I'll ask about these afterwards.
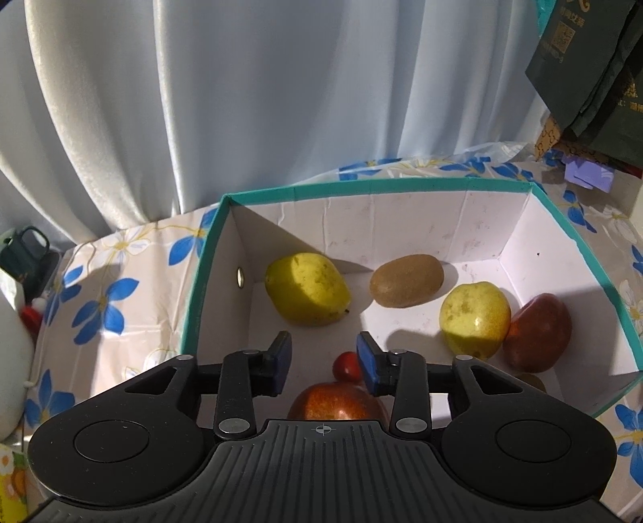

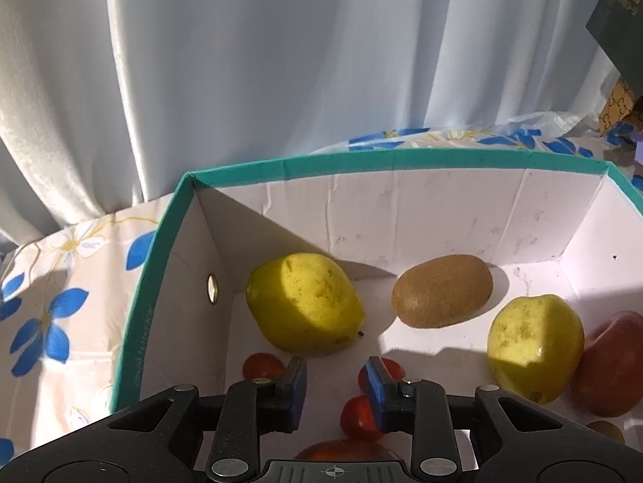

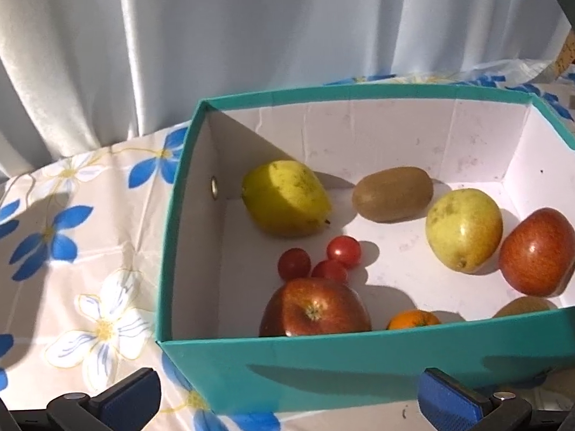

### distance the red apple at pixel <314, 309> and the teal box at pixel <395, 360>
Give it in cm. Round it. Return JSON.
{"result_cm": 6}

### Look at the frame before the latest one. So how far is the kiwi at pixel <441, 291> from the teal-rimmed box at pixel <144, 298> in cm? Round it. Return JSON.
{"result_cm": 17}

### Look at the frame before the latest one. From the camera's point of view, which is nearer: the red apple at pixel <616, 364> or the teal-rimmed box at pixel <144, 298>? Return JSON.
{"result": "teal-rimmed box"}

